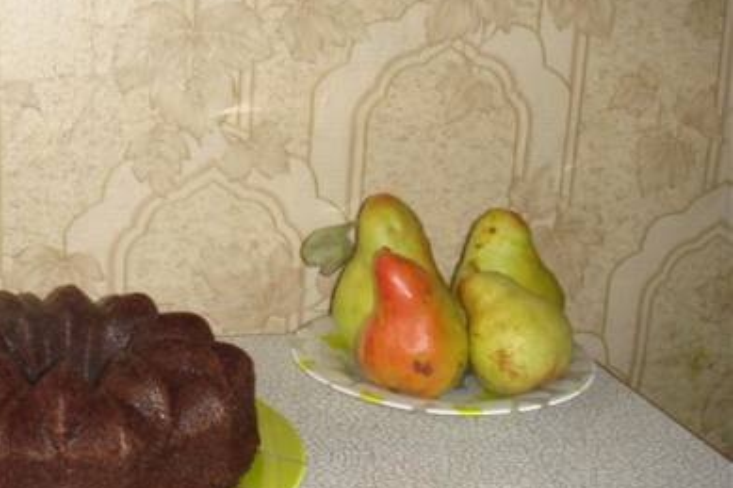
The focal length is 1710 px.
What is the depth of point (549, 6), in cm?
137.2
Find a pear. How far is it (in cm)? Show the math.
Position in the image: (358, 268)
Opposite edges: (332, 345), (404, 202)
Apparent span = sqrt((404 - 332)**2 + (345 - 202)**2) = 160 px
Physical span ~ 11.8 cm
Depth = focal length * physical span / apparent span = 1710 * 11.8 / 160 = 126.1 cm
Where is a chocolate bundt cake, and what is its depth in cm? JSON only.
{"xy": [66, 415], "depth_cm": 102.7}
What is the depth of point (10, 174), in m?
1.320
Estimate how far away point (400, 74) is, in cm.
135.9
